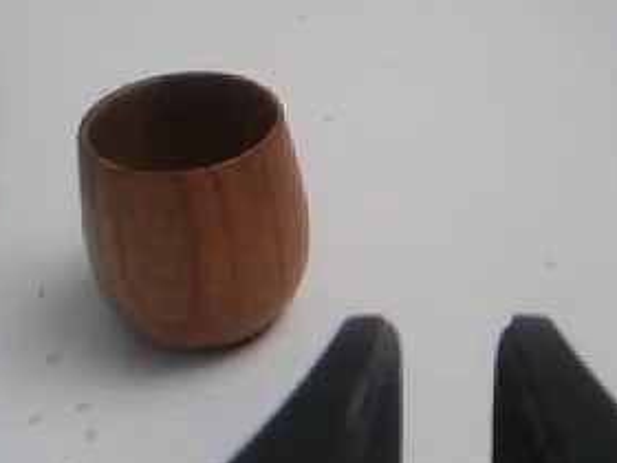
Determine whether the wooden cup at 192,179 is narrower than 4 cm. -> No.
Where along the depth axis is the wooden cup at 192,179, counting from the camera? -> 33.9 cm.
